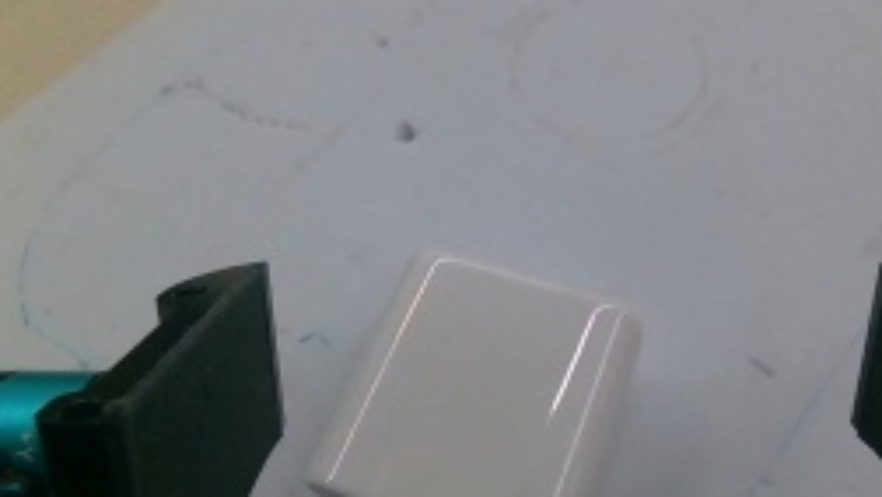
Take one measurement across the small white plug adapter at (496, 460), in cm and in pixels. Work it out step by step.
Actual size ≈ 4.5 cm
Edges: (336, 410), (590, 489)
Size in the image = sqrt((590 - 336)^2 + (489 - 410)^2) = 266 px
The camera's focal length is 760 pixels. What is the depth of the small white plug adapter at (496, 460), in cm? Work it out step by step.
Distance from the camera = focal length * actual size / size in the image = 760 * 4.5 / 266 = 12.9 cm
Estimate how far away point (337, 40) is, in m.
0.203
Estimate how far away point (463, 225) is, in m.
0.175
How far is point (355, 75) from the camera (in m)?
0.197
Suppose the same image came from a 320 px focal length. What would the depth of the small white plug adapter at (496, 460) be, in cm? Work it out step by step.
Distance from the camera = focal length * actual size / size in the image = 320 * 4.5 / 266 = 5.4 cm
